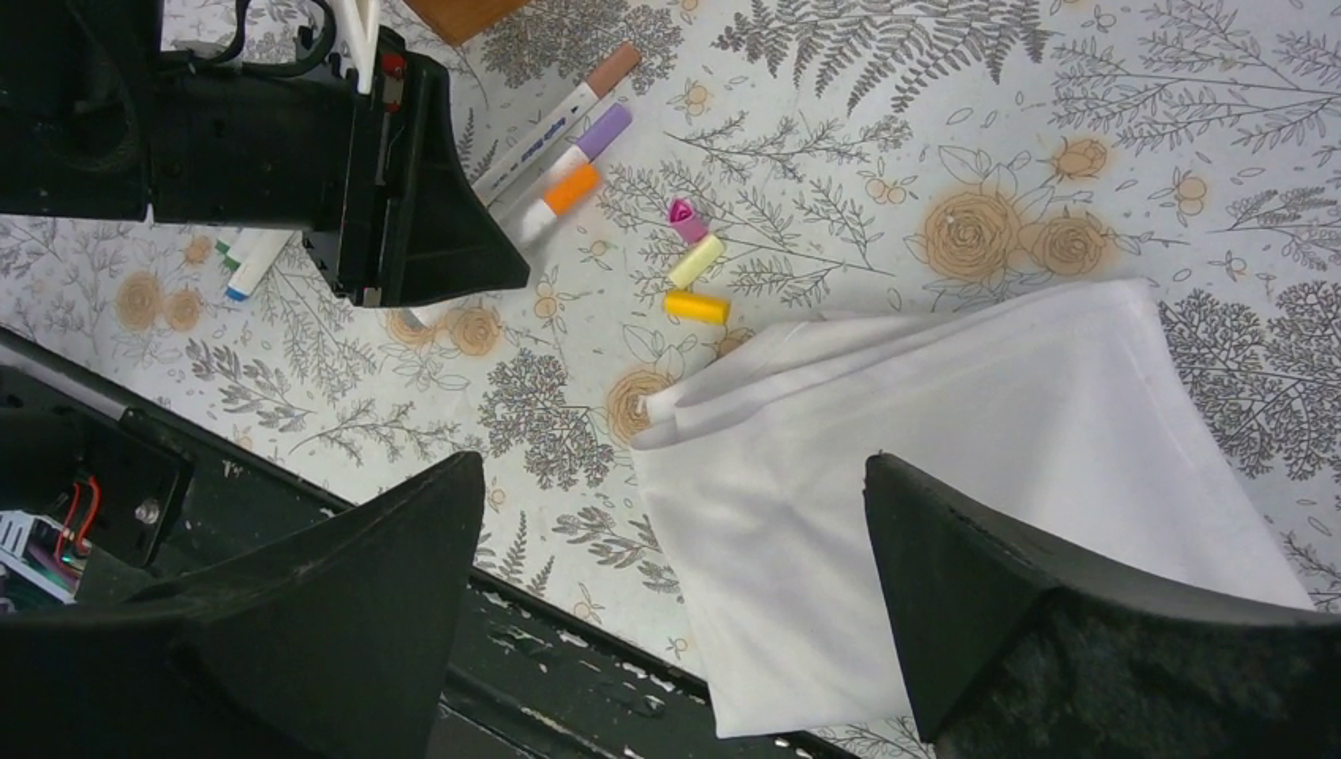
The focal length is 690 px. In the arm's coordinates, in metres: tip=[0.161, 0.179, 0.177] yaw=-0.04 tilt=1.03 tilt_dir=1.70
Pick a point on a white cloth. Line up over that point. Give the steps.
White cloth: at (1022, 396)
Going straight down, the gripper lands at: (777, 468)
Offset right in the image ≈ 0.097 m
Offset up in the image ≈ 0.027 m
Image right, in the arm's axes = (cos(yaw), sin(yaw)) = (cos(-0.04), sin(-0.04)) = (0.999, -0.040)
Image up, in the arm's axes = (-sin(yaw), cos(yaw)) = (0.040, 0.999)
Move = offset right * image right + offset up * image up = 0.097 * (0.999, -0.040) + 0.027 * (0.040, 0.999) = (0.098, 0.023) m
Target = tip + move = (0.161, 0.179) + (0.098, 0.023) = (0.259, 0.202) m
Distance to move = sqrt(0.098^2 + 0.023^2) = 0.101 m
Lined up before moving (within 0.02 m)? 0.101 >= 0.02, so no
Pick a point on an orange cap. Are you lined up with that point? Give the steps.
Orange cap: at (579, 182)
Going straight down, the gripper lands at: (777, 468)
Offset right in the image ≈ -0.101 m
Offset up in the image ≈ 0.147 m
Image right, in the arm's axes = (cos(yaw), sin(yaw)) = (cos(-0.04), sin(-0.04)) = (0.999, -0.040)
Image up, in the arm's axes = (-sin(yaw), cos(yaw)) = (0.040, 0.999)
Move = offset right * image right + offset up * image up = -0.101 * (0.999, -0.040) + 0.147 * (0.040, 0.999) = (-0.095, 0.151) m
Target = tip + move = (0.161, 0.179) + (-0.095, 0.151) = (0.066, 0.330) m
Distance to move = sqrt((-0.095)^2 + 0.151^2) = 0.178 m
Lined up (within 0.02 m)? 0.178 >= 0.02, so no
